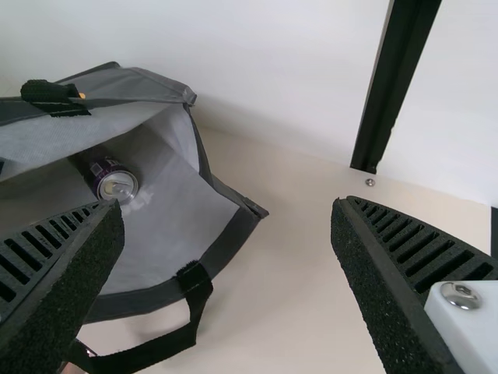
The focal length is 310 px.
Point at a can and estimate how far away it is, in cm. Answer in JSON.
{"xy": [107, 177], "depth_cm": 39.6}
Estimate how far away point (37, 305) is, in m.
0.07
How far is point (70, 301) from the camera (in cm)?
7.8
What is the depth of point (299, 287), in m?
0.37
